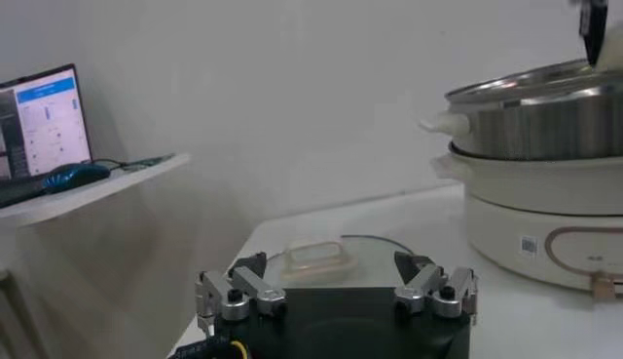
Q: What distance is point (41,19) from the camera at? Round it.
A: 75 cm
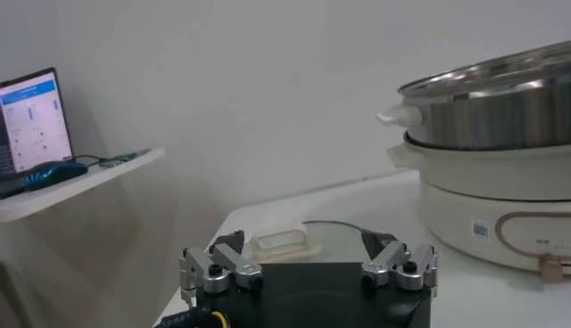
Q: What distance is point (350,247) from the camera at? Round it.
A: 46 cm
